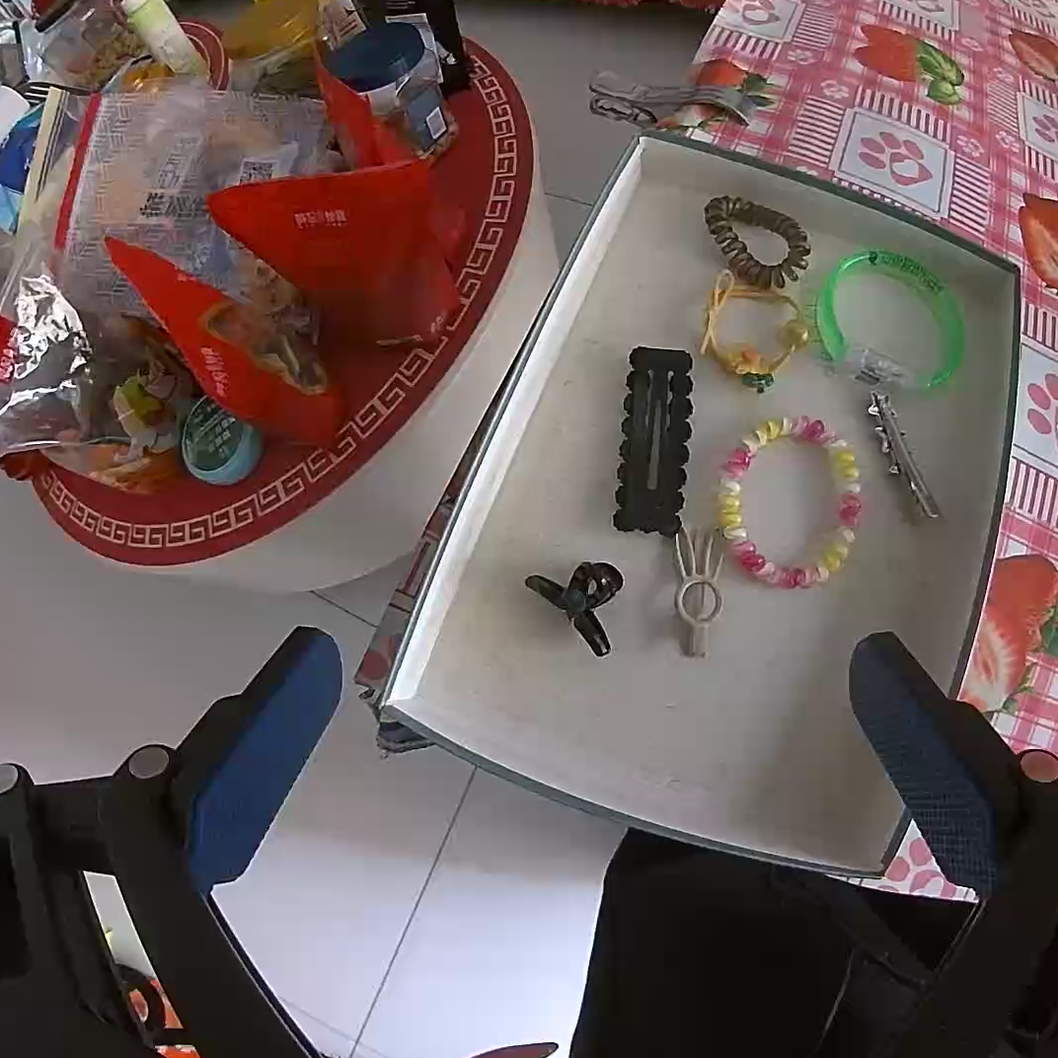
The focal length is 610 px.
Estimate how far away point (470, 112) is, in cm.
57.6
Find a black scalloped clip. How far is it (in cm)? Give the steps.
Position in the image: (653, 449)
Edges: (647, 531), (664, 348)
Size in the image = sqrt((664 - 647)^2 + (531 - 348)^2) = 184 px
Physical size ≈ 7.8 cm
Distance from the camera = focal length * physical size / size in the image = 610 * 7.8 / 184 = 25.9 cm
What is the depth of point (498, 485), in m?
0.26
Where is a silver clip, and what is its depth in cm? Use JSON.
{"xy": [900, 463], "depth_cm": 24.3}
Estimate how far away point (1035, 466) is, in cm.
24.4
